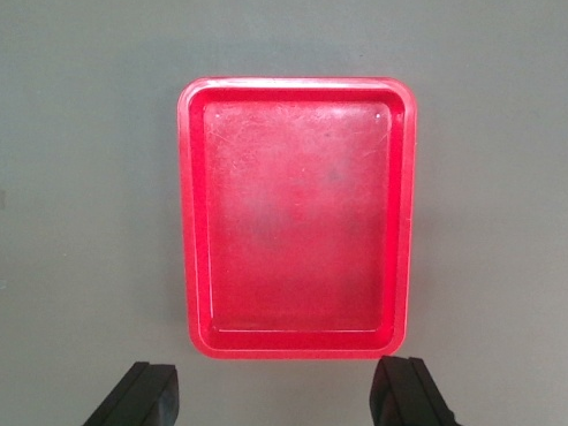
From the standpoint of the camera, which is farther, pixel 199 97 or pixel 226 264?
pixel 226 264

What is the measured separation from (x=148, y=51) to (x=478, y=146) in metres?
0.399

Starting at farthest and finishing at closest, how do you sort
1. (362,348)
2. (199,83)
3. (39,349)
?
(39,349), (362,348), (199,83)

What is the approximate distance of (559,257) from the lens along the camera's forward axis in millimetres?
534

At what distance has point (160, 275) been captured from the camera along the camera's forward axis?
1.858 feet

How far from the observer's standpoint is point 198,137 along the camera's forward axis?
1.700 ft

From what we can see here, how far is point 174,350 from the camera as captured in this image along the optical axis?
58.3 centimetres

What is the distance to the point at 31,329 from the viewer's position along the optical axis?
23.17 inches

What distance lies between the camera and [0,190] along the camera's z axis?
55.9 cm

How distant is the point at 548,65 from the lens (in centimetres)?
49.7

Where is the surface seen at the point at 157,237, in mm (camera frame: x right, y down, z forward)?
(-156, 31, 558)

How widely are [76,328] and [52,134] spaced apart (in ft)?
0.812

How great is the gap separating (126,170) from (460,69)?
0.409m

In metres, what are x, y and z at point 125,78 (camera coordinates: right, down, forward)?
(-0.183, -0.155, 0.528)

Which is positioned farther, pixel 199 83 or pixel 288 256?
pixel 288 256

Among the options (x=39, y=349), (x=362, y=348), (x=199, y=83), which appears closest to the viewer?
(x=199, y=83)

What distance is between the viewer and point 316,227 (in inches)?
21.35

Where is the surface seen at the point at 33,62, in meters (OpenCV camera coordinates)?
(-0.287, -0.173, 0.530)

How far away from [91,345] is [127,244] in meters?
0.149

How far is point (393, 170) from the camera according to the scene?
0.519 m

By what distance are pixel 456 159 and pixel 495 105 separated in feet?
0.247

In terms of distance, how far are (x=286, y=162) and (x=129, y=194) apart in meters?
0.194
